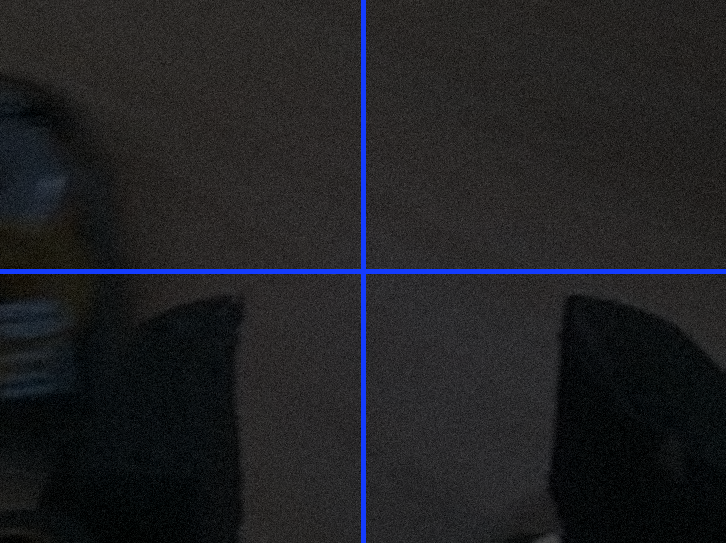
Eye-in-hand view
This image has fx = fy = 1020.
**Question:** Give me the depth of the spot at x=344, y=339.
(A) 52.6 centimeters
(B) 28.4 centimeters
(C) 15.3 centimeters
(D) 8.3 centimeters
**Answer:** C

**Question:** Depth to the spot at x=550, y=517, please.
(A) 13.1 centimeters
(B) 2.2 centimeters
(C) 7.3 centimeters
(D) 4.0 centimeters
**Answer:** A

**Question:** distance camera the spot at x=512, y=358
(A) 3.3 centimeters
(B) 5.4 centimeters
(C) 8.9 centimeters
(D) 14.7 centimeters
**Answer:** D

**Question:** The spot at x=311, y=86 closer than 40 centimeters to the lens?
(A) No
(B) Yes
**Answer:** B

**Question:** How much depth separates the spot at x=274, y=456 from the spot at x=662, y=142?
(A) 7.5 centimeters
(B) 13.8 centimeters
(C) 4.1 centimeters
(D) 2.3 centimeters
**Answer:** D

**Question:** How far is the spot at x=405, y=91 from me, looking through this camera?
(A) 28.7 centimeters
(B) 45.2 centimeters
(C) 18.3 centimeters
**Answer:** C

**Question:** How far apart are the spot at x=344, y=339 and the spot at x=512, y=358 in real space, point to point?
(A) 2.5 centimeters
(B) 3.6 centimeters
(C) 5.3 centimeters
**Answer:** A

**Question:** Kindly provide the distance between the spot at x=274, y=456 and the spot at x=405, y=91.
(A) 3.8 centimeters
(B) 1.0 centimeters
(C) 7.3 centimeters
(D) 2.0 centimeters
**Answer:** C

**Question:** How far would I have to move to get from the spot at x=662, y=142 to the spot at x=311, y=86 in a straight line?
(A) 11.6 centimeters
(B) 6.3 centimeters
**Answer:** B

